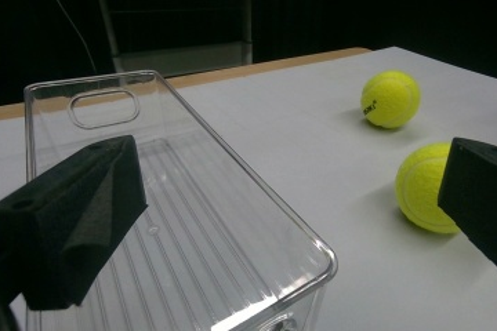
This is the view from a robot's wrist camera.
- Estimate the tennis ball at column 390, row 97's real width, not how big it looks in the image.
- 6.3 cm
